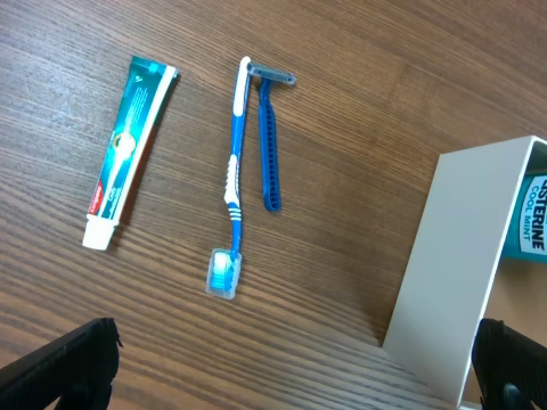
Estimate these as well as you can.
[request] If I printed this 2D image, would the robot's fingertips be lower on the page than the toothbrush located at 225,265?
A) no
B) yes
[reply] B
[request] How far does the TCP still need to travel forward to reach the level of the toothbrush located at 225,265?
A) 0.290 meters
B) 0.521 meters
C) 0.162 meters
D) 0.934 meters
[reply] C
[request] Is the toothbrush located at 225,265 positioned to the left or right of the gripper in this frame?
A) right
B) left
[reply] B
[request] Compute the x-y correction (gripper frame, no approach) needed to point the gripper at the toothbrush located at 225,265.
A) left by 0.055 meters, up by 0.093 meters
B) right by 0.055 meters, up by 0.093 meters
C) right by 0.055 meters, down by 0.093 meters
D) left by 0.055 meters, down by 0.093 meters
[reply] D
